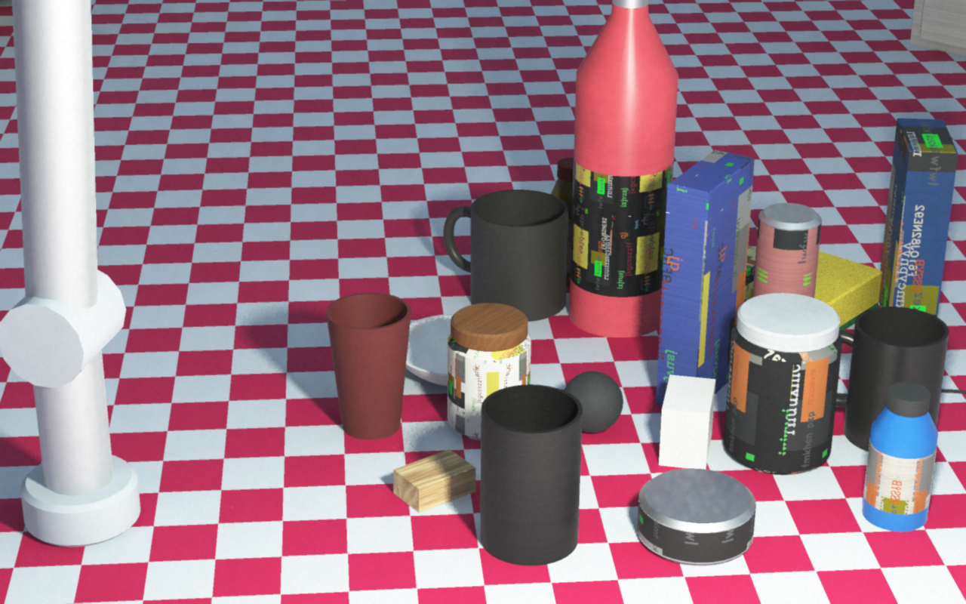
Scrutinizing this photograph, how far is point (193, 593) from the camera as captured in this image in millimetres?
1263

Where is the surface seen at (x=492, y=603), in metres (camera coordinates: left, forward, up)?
(-0.007, 1.254, -0.209)

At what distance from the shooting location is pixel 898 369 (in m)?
1.405

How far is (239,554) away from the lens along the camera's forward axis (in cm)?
130.7

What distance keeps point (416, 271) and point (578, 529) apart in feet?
1.610

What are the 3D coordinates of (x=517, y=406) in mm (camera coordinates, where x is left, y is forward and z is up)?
(-25, 1317, -76)

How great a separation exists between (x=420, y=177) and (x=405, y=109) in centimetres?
21.9

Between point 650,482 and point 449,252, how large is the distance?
0.442 m

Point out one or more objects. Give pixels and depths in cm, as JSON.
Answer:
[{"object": "jar", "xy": [484, 360], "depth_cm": 141.9}, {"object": "cup", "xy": [370, 361], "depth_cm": 141.8}]

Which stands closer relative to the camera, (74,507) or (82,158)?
(82,158)

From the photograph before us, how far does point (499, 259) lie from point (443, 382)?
164mm

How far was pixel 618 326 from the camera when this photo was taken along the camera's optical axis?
1.620 m

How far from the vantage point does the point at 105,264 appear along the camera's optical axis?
176.1 cm

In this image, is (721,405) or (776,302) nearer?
(776,302)

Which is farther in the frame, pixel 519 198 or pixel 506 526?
pixel 519 198

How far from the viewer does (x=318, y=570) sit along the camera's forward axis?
1290 mm

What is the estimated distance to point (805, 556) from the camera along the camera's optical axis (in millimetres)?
1309

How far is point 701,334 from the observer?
1.468 meters
